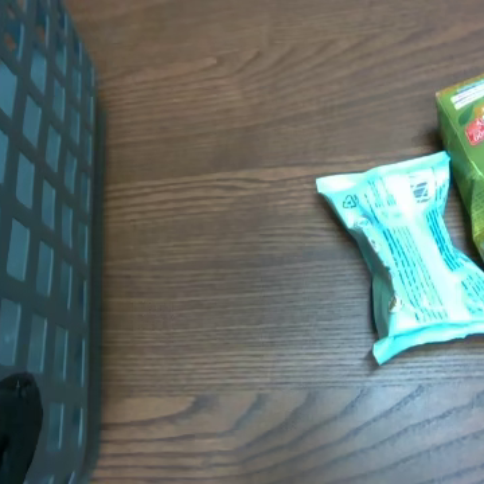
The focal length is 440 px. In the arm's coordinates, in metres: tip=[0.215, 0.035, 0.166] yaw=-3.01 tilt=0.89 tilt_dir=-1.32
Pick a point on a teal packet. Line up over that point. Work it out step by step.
Teal packet: pixel (440, 303)
Where the gripper would land: (302, 425)
Error right in the picture ~ 0.079 m
Error up in the picture ~ 0.060 m
Picture right, in the arm's axes = (cos(yaw), sin(yaw)) = (cos(-3.01), sin(-3.01)) = (-0.991, -0.131)
Picture up, in the arm's axes = (-sin(yaw), cos(yaw)) = (0.131, -0.991)
Move = error right * picture right + error up * picture up = 0.079 * (-0.991, -0.131) + 0.060 * (0.131, -0.991) = (-0.070, -0.070) m
Goal = tip + move = (0.215, 0.035) + (-0.070, -0.070) = (0.145, -0.035) m
Length of the move = sqrt((-0.070)**2 + (-0.070)**2) = 0.099 m
Already lined up (within 0.02 m)? 0.099 >= 0.02, so no
